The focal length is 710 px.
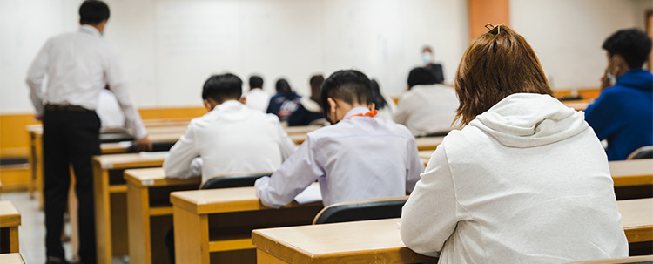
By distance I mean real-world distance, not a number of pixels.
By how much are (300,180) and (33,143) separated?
17.8 feet

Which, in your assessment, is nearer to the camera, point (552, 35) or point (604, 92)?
point (604, 92)

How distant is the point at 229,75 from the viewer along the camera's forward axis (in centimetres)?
343

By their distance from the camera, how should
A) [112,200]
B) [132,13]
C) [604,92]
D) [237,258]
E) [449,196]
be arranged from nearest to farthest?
[449,196] < [237,258] < [604,92] < [112,200] < [132,13]

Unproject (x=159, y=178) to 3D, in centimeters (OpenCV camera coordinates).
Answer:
(-74, 20, 312)

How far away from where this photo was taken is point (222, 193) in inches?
98.8

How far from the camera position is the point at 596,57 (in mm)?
11930

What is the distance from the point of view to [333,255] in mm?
1426

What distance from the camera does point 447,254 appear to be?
4.61ft

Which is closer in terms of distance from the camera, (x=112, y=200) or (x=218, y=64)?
(x=112, y=200)

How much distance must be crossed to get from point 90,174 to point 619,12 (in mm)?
10412

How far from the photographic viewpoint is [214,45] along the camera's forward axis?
32.4 feet

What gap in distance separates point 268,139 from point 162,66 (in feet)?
22.1

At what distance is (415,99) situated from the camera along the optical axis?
223 inches

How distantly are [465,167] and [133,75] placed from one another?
8671 millimetres

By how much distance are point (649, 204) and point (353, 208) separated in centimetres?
82

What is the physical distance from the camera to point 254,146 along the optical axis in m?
3.18

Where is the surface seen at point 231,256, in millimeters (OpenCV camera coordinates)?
(-381, 497, 2826)

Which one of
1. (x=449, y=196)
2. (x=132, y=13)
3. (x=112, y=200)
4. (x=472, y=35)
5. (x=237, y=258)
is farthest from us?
(x=472, y=35)

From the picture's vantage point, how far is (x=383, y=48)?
10820mm

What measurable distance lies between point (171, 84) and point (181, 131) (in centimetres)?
423

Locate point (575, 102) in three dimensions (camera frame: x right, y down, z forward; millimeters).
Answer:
(2405, -285, 6820)

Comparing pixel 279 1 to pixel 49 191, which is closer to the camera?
pixel 49 191
